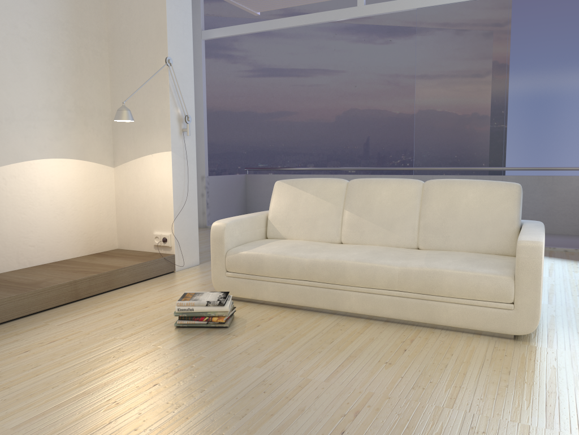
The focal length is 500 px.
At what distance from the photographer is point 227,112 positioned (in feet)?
35.3

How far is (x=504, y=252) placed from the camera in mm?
3240

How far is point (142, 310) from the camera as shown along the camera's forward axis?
3.40 m

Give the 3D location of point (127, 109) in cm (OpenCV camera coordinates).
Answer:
(-123, -82, 382)

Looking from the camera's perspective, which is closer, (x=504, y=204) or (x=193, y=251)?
(x=504, y=204)

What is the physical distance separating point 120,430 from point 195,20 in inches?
257

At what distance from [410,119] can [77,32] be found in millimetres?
8715

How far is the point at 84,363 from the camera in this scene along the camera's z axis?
2500 mm

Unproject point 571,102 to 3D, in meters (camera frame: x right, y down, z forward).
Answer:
(2.95, -1.20, 5.23)

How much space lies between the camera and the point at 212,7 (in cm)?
1086

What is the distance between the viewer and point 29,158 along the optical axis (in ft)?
13.1

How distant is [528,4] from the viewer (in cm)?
532

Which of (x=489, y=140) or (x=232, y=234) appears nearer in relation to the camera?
(x=232, y=234)

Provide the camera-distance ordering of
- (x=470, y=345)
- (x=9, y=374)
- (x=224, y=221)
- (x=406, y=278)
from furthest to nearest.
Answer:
(x=224, y=221) → (x=406, y=278) → (x=470, y=345) → (x=9, y=374)

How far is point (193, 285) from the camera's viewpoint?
4053mm

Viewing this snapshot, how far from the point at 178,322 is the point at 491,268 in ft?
6.09

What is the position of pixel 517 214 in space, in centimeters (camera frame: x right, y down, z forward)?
(147, -2, 324)

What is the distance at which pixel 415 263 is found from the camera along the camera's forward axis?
304cm

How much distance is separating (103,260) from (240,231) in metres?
1.35

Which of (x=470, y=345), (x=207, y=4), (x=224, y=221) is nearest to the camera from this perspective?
(x=470, y=345)

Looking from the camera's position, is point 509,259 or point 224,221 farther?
point 224,221

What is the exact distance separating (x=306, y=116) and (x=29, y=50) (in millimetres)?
7628

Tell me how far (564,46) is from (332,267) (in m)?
3.89
